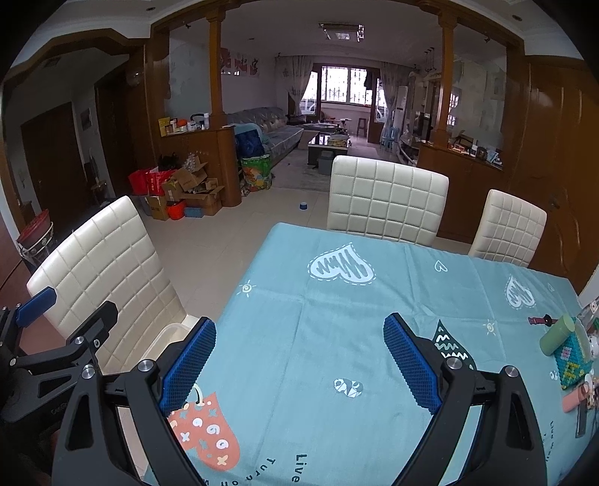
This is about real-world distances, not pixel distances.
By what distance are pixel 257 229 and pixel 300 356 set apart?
5.847 ft

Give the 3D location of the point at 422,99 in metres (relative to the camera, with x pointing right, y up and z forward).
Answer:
(2.458, 3.087, 3.334)

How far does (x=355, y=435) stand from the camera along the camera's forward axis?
27.1cm

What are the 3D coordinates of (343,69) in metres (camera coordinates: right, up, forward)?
(1.087, 4.588, 4.272)

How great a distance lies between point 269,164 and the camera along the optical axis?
8.761 ft

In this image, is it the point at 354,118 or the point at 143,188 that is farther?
the point at 354,118

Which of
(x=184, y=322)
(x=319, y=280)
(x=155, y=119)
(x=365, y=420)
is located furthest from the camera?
(x=155, y=119)

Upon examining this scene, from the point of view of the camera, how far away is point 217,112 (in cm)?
184.7

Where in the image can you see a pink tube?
(573, 402)

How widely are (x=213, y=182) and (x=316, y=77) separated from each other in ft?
15.014

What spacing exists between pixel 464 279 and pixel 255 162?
8.207ft

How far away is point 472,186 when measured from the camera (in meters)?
1.594

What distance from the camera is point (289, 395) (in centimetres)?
33.0

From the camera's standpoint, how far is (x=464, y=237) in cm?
191.6

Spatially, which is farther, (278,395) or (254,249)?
(254,249)

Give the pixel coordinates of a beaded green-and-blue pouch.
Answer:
(571,359)

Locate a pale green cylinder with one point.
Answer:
[557, 335]

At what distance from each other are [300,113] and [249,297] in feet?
19.629

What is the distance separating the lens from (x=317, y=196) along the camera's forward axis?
2.644 meters

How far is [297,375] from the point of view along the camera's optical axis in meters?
0.359
